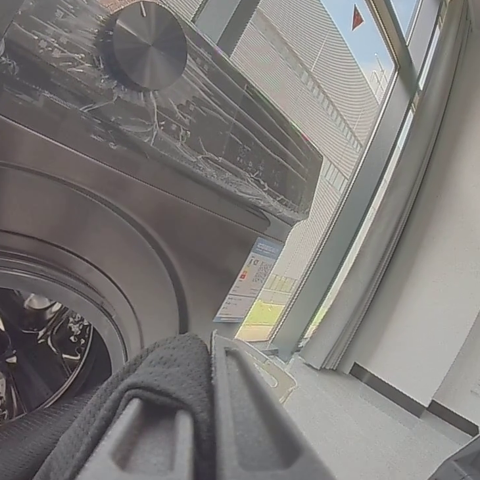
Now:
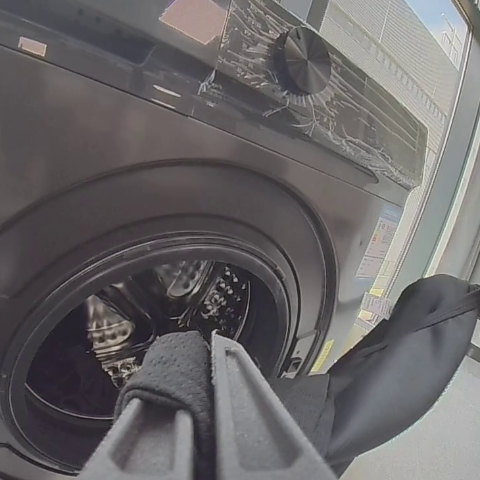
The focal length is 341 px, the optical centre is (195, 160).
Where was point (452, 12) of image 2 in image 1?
[382, 49]
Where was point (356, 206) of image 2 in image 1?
[218, 239]
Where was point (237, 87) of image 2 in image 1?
[39, 67]
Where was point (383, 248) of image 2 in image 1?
[256, 287]
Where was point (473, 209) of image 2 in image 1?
[377, 241]
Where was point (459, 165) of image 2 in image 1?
[368, 197]
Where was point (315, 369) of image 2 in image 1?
hidden
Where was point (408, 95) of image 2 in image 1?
[326, 122]
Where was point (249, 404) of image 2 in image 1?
on the gripper
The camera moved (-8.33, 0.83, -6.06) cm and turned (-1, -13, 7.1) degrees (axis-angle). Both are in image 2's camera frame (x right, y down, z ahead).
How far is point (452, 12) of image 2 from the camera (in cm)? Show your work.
Same point in image 1: (382, 49)
Lens distortion: too large to triangulate
Depth by eye: about 159.6 cm
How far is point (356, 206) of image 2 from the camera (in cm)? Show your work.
Same point in image 1: (218, 239)
Lens distortion: too large to triangulate
Depth by eye: about 37.3 cm
